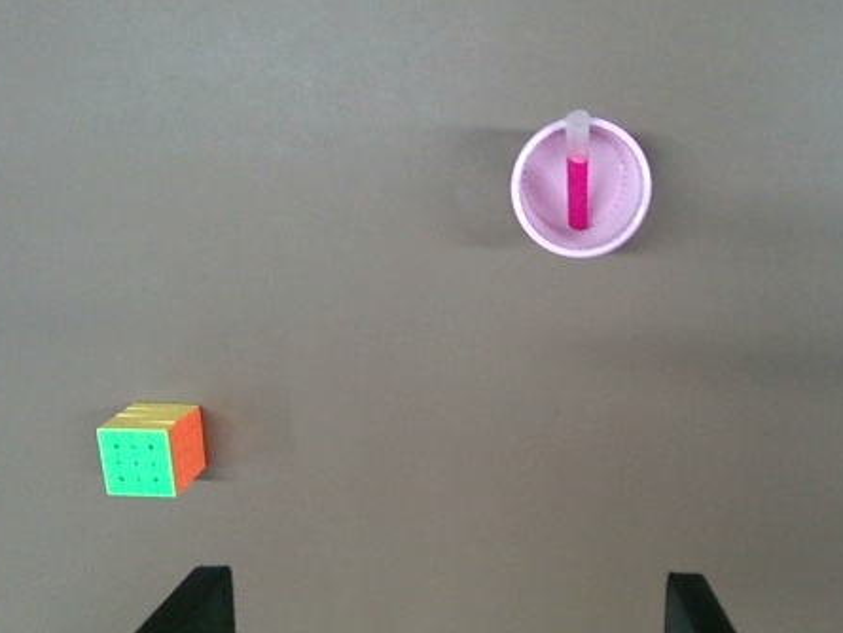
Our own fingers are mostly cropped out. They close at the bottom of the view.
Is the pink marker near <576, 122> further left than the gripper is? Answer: no
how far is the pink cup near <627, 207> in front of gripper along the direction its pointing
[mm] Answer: 364 mm
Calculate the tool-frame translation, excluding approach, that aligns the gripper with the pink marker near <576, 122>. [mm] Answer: right by 59 mm, up by 169 mm
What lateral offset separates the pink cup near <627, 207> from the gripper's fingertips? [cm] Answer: right by 10.2 cm
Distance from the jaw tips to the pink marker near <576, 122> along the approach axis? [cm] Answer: 30.4 cm
